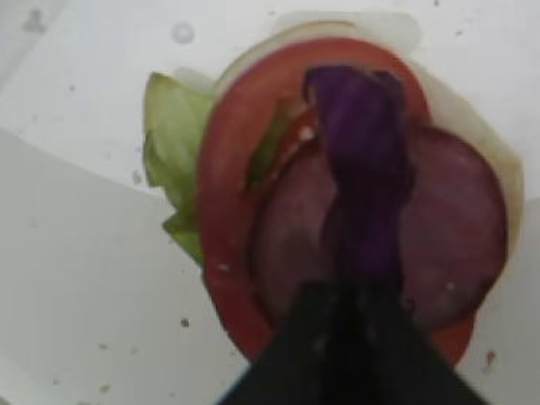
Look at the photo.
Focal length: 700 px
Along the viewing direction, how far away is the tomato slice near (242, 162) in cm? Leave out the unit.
16.6

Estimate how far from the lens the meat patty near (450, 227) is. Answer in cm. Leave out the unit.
15.6

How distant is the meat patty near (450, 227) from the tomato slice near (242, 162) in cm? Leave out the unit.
5.0

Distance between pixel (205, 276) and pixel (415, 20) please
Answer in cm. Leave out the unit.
8.5

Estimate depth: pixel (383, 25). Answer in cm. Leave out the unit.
18.2

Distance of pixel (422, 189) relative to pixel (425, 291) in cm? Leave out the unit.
2.3

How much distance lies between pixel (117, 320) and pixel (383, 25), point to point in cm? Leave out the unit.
11.2

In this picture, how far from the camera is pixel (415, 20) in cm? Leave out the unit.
18.1

